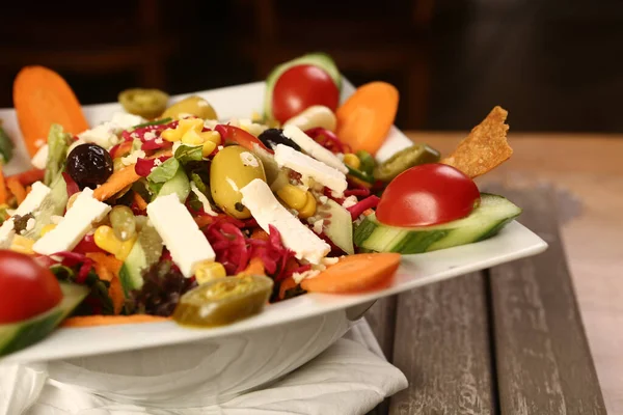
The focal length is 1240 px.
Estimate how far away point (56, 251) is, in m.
0.388
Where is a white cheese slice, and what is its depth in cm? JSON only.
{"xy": [282, 222], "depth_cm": 40.1}
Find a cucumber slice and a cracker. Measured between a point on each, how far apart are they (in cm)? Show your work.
Cucumber slice: pixel (441, 232), depth ≈ 39.1 cm
Cracker: pixel (483, 146), depth ≈ 43.0 cm
Offset in the image plane ≈ 3.5 cm
Depth offset = 43.0 - 39.1 = 3.9 cm
Straight-line distance = sqrt(offset in the image plane^2 + depth offset^2) = sqrt(3.5^2 + 3.9^2) = 5.2 cm
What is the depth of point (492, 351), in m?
0.461
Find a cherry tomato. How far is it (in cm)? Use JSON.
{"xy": [427, 196], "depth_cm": 40.0}
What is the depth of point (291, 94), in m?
0.542
